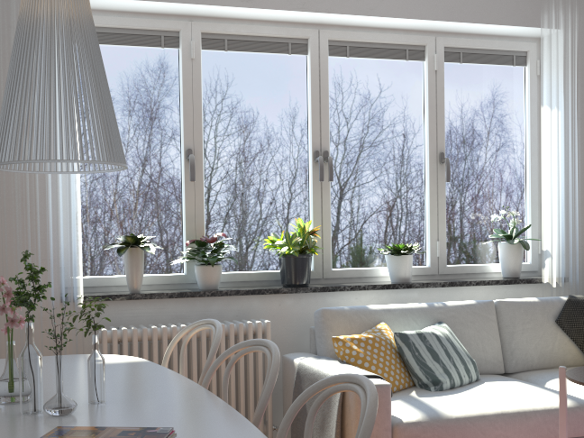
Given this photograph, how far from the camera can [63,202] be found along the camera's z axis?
3.91 meters

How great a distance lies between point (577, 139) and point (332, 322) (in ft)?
6.63

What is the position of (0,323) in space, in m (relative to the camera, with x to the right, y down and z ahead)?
(-1.41, 0.51, 3.80)

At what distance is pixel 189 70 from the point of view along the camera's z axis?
4.45 meters

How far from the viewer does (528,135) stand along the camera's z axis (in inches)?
204

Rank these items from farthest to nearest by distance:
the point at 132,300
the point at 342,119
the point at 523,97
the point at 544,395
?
1. the point at 523,97
2. the point at 342,119
3. the point at 132,300
4. the point at 544,395

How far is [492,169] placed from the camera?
513cm

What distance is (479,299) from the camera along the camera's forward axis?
4.78 metres

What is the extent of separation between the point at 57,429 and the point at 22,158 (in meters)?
0.61

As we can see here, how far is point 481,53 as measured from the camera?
5102mm

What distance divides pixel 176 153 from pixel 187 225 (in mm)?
407

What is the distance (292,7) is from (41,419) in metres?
3.06

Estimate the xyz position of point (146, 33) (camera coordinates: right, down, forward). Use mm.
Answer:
(-797, -1011, 4397)

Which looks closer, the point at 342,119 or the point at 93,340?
the point at 93,340

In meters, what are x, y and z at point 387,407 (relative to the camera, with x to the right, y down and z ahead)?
(0.40, 0.79, 3.31)

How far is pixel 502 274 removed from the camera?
4979mm

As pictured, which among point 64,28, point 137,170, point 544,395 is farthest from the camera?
point 137,170

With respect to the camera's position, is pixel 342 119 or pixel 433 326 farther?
pixel 342 119

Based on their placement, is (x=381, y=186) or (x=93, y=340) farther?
(x=381, y=186)

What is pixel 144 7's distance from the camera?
4.28 metres

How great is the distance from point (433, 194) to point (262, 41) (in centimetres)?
138

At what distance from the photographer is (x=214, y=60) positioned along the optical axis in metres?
4.54

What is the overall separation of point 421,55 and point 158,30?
162 centimetres
